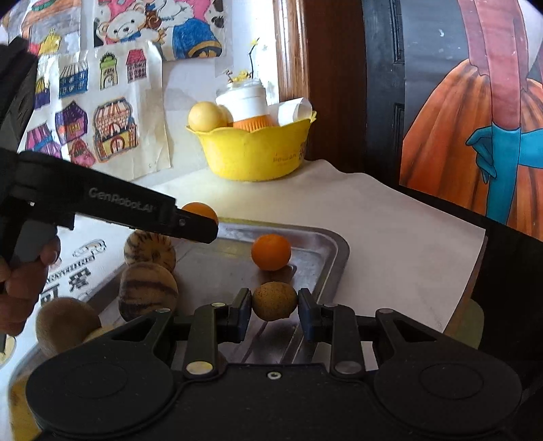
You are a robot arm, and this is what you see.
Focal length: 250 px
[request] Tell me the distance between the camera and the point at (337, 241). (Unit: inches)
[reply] 8.6
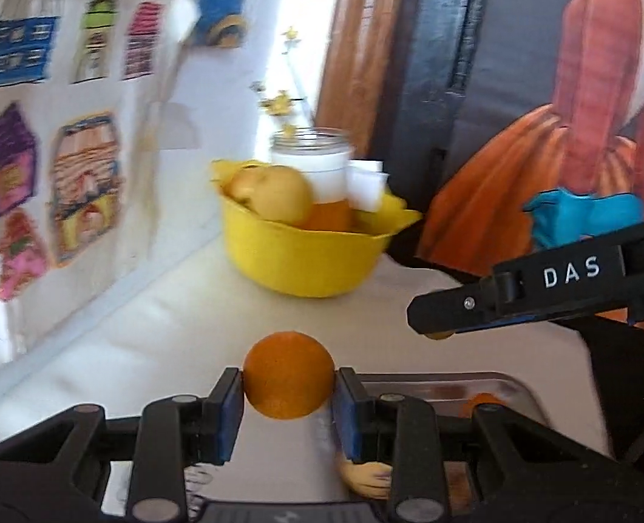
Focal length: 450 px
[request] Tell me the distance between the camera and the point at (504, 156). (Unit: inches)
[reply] 28.2
